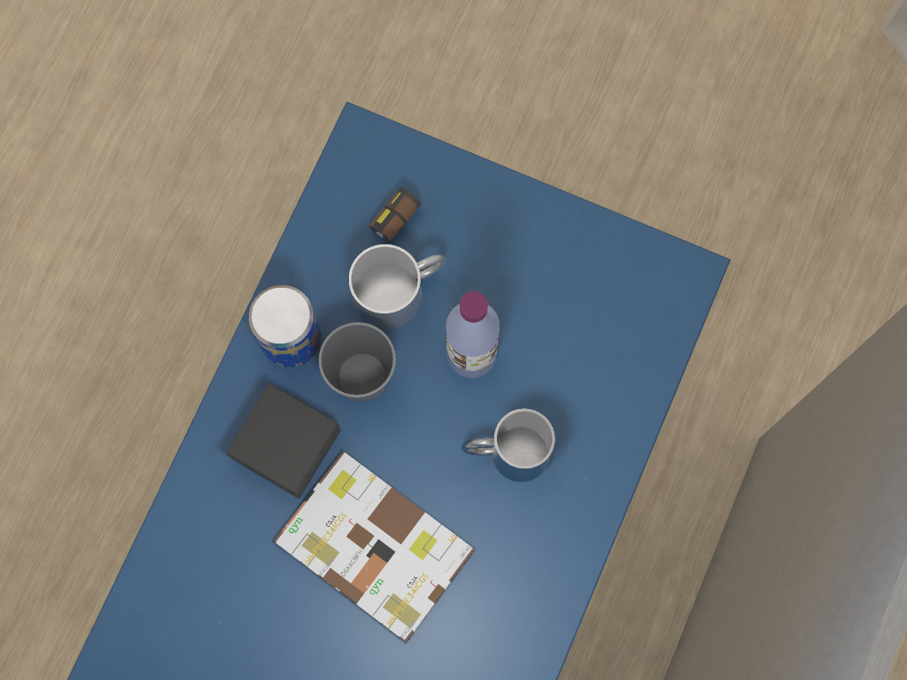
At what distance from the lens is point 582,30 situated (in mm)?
2907

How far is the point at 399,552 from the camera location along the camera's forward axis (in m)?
1.810

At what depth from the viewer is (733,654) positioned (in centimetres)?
200.5

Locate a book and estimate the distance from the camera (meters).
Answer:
(374,546), 1.811 meters

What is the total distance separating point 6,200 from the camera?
111.52 inches

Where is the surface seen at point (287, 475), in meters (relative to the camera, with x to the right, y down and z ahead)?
(-0.191, 0.156, 1.798)

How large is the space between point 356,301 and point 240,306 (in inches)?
39.18

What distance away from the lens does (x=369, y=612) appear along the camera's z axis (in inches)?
70.62

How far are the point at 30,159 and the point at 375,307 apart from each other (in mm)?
1206

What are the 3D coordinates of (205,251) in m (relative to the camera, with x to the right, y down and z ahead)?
(-0.445, -0.160, 2.810)

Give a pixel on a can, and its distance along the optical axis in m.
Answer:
[285, 326], 1.779 m

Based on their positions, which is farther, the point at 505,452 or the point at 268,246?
the point at 268,246

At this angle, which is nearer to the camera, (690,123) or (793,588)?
(793,588)

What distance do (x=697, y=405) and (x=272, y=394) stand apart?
112.2cm

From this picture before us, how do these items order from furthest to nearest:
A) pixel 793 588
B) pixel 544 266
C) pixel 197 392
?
pixel 197 392, pixel 544 266, pixel 793 588

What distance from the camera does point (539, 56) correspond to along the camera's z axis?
2895 mm

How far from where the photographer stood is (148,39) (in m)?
2.905

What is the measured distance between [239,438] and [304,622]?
8.88 inches

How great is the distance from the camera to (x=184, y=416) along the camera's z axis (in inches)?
107.86
